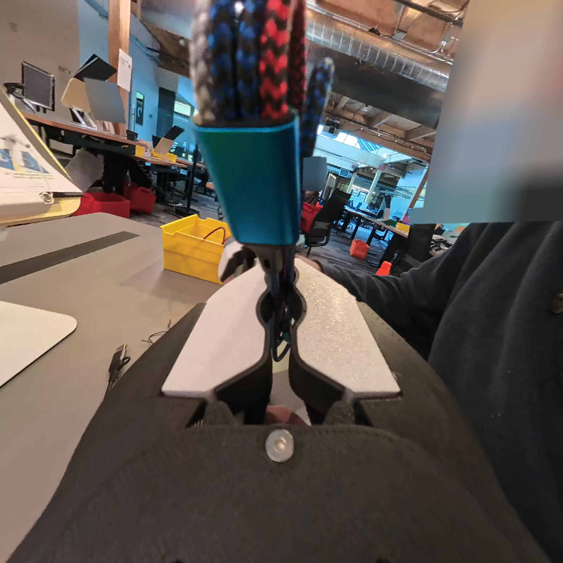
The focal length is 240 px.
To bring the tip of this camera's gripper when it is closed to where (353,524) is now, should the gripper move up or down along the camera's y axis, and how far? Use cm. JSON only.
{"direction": "down", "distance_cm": 5.1}

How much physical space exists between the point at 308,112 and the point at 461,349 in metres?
0.330

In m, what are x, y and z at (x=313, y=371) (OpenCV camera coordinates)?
(0.009, 0.026, 0.068)

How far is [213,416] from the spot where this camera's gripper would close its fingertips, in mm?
97

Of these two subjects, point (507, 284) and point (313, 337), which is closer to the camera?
point (313, 337)

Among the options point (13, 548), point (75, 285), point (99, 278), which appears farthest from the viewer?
point (99, 278)

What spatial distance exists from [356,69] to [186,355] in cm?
465.0

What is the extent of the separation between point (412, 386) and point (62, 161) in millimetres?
6629

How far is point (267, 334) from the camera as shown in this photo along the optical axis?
81 mm

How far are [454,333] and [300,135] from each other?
34.1 centimetres

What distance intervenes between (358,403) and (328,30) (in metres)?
4.227

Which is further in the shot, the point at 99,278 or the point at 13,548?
the point at 99,278

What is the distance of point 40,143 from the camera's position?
305 millimetres

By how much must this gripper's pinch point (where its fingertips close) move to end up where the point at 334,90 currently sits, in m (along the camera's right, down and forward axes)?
(0.805, -2.914, 3.473)

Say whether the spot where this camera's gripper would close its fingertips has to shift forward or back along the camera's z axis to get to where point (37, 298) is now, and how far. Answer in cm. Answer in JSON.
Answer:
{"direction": "forward", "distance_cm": 22.1}

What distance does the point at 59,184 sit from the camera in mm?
286

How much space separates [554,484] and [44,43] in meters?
8.063

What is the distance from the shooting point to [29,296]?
36.4 cm

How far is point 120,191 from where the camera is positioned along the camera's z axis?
300.4 cm

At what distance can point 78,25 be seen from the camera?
4507 millimetres

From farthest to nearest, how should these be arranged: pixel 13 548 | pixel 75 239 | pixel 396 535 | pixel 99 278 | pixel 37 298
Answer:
pixel 75 239 → pixel 99 278 → pixel 37 298 → pixel 13 548 → pixel 396 535

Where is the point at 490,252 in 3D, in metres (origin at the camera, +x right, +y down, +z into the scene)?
(0.285, -0.039, 0.322)

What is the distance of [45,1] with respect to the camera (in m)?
4.325

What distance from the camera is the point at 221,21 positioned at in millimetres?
44

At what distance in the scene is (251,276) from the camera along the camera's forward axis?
11.1cm

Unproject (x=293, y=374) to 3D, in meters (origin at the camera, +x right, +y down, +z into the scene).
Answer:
(0.004, 0.030, 0.076)

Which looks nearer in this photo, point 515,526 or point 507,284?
point 515,526
